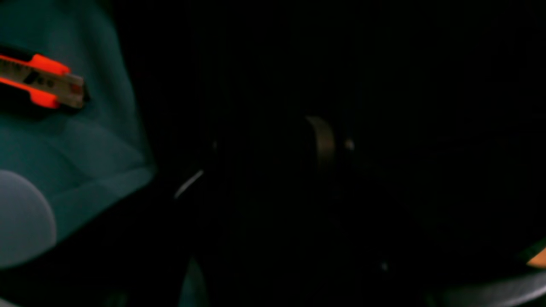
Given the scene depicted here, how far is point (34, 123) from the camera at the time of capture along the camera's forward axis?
0.505 feet

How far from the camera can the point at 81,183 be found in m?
0.156

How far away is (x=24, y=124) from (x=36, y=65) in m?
0.042

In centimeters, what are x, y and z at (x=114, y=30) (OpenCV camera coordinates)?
(-11.1, -8.6, 15.7)

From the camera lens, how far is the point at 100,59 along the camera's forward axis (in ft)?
0.513

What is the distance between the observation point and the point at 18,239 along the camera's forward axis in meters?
0.152

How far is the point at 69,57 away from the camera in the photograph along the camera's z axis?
6.09 inches

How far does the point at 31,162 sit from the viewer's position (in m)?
0.154

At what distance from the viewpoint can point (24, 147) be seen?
0.503ft

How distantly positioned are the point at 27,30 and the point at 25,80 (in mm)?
39

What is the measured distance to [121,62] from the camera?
0.158m

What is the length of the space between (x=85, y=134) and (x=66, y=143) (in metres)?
0.014

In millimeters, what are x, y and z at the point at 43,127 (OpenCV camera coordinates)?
(-158, -20, 154)

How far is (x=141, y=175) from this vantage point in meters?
0.159

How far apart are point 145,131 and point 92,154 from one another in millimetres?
39

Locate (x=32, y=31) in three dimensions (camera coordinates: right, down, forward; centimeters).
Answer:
(-16.6, -8.4, 15.3)

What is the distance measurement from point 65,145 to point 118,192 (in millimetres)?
48
